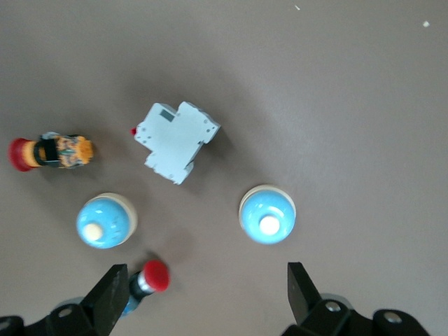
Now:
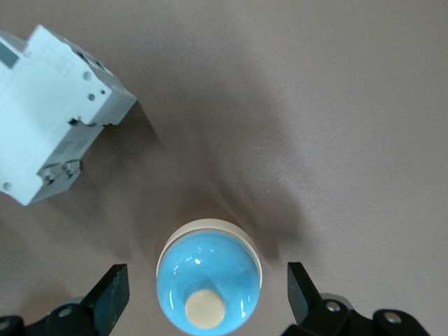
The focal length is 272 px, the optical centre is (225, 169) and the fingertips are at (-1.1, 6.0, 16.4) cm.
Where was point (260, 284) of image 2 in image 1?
[295, 215]
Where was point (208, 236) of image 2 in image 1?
[266, 193]
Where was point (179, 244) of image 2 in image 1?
[252, 198]
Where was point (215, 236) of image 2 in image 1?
[270, 193]
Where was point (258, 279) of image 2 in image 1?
[294, 213]
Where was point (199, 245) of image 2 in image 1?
[263, 197]
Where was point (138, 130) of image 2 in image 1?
[221, 141]
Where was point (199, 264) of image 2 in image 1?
[264, 206]
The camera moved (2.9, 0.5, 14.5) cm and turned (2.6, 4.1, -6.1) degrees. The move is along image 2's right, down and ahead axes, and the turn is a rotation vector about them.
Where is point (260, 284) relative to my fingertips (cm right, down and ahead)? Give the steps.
Match in image 1: (295, 215)
Lens distortion: small
Without the rotation = (295, 215) rotated by (-2.6, -4.1, 6.1) degrees = (269, 233)
Shift in y = 233 − 284 = -51 px
Pixels from centre = 233 − 169 = 64 px
Depth = (focal length × move down − pixels from centre × move ahead) ÷ shift = (272 × 0.5 − 64 × 14.5) ÷ (-51) = (136 − 928) ÷ (-51) = -792 ÷ (-51) = 15.5 cm
Right of the camera = (x − centre x) × depth ÷ focal length = (260 − 225) × 15.5 ÷ 272 = 2.0 cm
Down from the camera = (y − centre y) × depth ÷ focal length = (284 − 169) × 15.5 ÷ 272 = 6.6 cm
From the fingertips = (right, down, depth) − fingertips = (2.0, 6.6, 15.5) − (-1.1, 6.0, 16.4) = (3.1, 0.6, -0.9) cm
Between the fingers? maybe
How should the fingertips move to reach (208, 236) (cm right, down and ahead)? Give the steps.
Match in image 1: (266, 193)
Lens distortion: small
Without the rotation = (266, 193) rotated by (-2.6, -4.1, 6.1) degrees = (243, 208)
Shift in x = 243 − 208 = 35 px
Pixels from centre = 243 − 225 = 18 px
Depth = (focal length × move right − pixels from centre × move ahead) ÷ shift = (272 × 2.9 − 18 × 14.5) ÷ 35 = (788.8 − 261) ÷ 35 = 527.8 ÷ 35 = 15.1 cm
Right of the camera = (x − centre x) × depth ÷ focal length = (208 − 225) × 15.1 ÷ 272 = -0.9 cm
Down from the camera = (y − centre y) × depth ÷ focal length = (236 − 169) × 15.1 ÷ 272 = 3.7 cm
From the fingertips = (right, down, depth) − fingertips = (-0.9, 3.7, 15.1) − (-1.1, 6.0, 16.4) = (0.2, -2.3, -1.3) cm
Between the fingers? no
